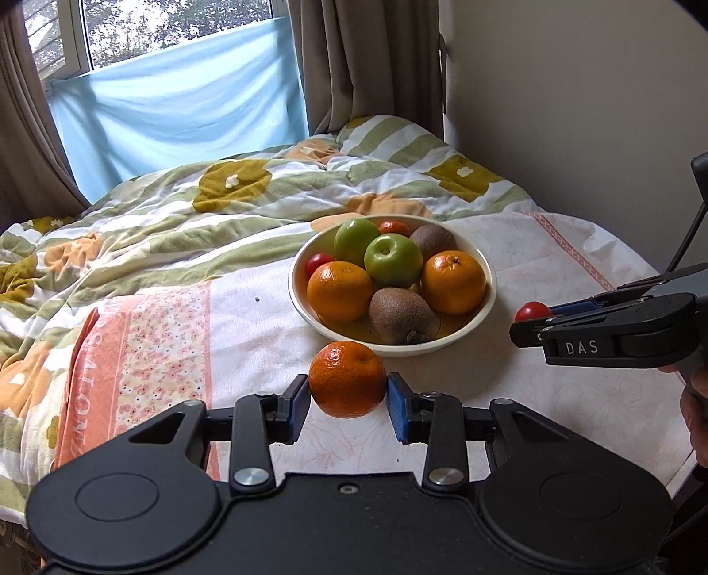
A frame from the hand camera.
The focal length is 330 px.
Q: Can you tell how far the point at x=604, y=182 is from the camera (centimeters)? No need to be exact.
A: around 67 cm
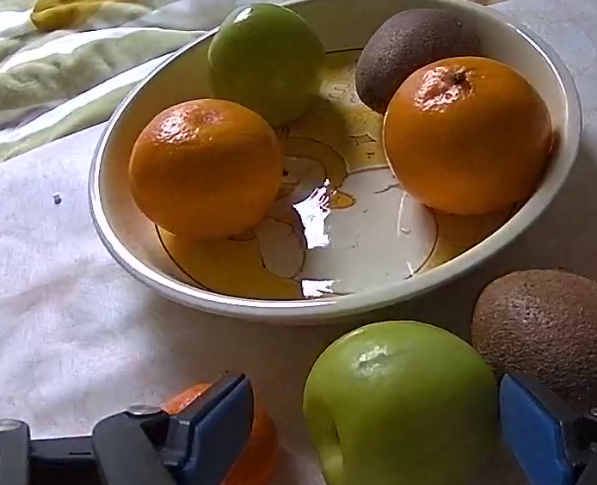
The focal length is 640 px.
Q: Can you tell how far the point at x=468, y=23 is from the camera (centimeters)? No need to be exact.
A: around 28 cm
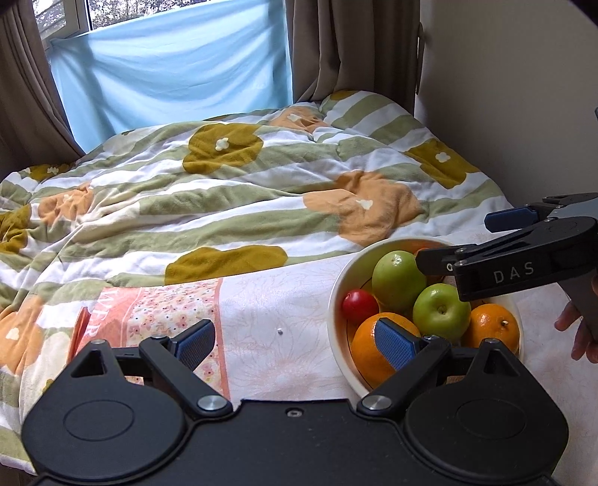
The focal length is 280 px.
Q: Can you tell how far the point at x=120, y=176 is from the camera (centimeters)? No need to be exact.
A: around 76 cm
